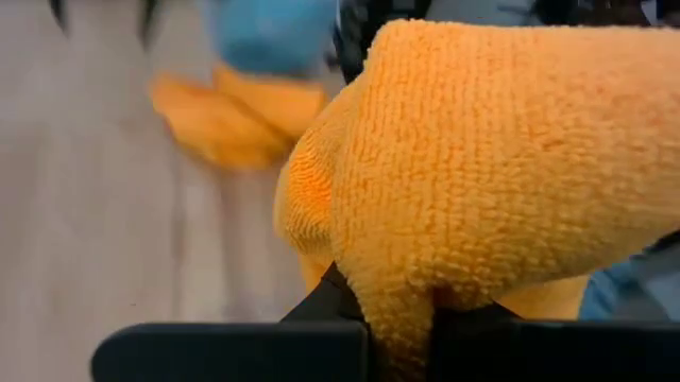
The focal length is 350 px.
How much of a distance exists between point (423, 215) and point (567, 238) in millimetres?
27

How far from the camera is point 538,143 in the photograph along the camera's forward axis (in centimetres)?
6.6

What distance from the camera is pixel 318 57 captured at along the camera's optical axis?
46.9cm

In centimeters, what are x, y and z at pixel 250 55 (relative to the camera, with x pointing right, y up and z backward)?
(-11.8, 17.7, -43.8)

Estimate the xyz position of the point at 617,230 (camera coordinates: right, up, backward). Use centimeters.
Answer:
(5.2, -0.7, -6.4)

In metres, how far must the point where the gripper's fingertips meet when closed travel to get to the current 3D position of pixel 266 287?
0.273

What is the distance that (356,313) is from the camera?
61 millimetres

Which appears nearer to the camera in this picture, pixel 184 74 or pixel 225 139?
pixel 225 139

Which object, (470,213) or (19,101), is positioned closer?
(470,213)

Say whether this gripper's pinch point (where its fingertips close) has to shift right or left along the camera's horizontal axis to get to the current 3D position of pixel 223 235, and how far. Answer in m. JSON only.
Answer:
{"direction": "left", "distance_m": 0.141}

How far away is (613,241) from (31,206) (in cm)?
47.7

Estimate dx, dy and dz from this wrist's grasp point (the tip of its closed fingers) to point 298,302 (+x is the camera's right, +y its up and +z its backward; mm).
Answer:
(-56, -93, -245)

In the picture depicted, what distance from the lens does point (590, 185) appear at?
6.4 cm

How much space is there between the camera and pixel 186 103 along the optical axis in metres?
0.387

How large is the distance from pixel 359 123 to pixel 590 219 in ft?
0.159

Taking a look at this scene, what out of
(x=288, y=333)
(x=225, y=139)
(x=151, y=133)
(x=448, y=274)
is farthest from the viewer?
(x=151, y=133)

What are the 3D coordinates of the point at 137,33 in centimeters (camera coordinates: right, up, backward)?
(-30.2, 23.7, -50.2)

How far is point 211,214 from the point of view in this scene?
385mm

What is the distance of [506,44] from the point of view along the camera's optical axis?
2.96 inches

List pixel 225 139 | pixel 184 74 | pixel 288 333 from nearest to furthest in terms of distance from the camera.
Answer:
1. pixel 288 333
2. pixel 225 139
3. pixel 184 74

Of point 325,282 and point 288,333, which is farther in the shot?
point 325,282

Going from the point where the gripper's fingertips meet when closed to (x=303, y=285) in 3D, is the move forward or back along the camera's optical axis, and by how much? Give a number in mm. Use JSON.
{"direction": "forward", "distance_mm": 254}

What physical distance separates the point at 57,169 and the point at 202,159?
0.503 feet

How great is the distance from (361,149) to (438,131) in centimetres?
1.6

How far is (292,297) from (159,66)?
1.219ft

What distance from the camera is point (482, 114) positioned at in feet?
0.230

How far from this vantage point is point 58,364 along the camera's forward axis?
294 mm
